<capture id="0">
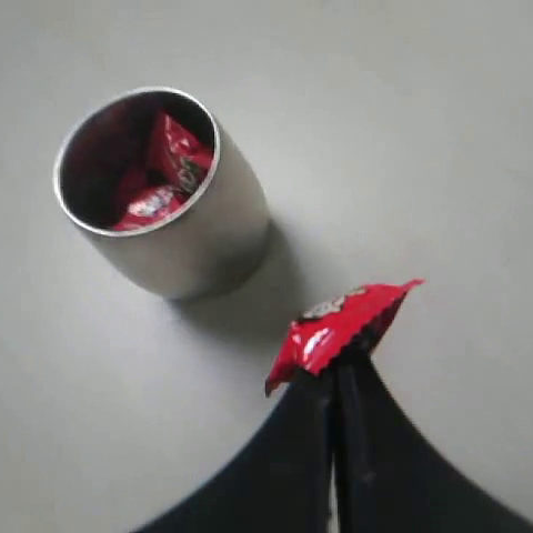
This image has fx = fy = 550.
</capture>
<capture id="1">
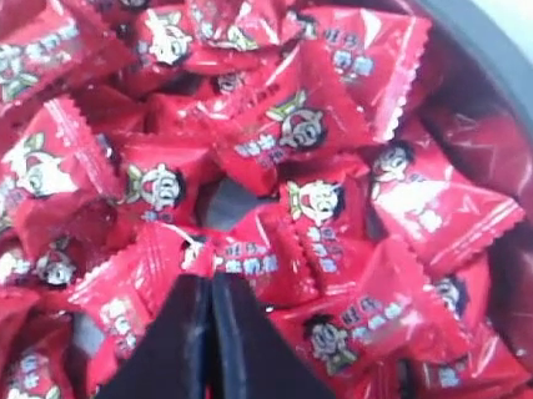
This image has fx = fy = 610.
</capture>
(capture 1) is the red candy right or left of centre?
Right
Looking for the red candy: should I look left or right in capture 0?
Left
